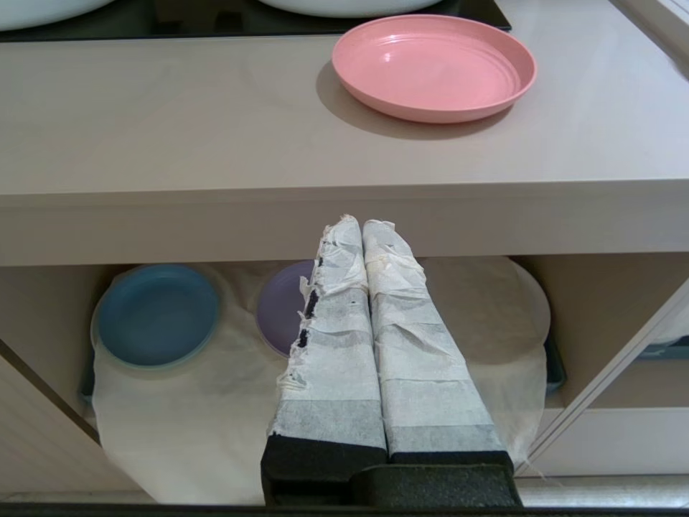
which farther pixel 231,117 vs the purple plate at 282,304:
The purple plate at 282,304.
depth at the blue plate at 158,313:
75.6 cm.
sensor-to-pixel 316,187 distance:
36.9 cm.
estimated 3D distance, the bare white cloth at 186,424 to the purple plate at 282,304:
23.7 cm.
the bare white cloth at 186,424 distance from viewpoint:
70.1 cm.
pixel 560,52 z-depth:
52.1 cm.
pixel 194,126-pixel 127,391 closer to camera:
Pixel 194,126.
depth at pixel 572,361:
73.9 cm.
